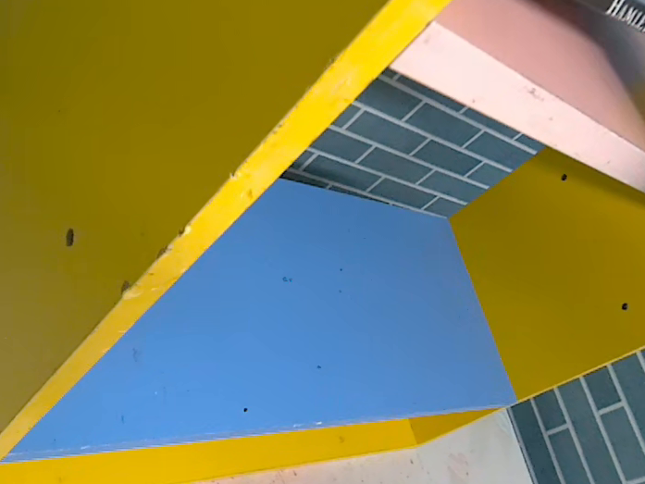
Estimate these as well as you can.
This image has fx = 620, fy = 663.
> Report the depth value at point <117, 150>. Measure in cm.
19.6 centimeters
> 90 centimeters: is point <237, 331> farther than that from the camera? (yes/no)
no
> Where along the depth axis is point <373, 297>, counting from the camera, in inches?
21.3 inches
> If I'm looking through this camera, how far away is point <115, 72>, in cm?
20.1 centimeters
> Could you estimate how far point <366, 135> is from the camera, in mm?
790 millimeters
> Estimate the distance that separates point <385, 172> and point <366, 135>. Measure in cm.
9.0 centimeters
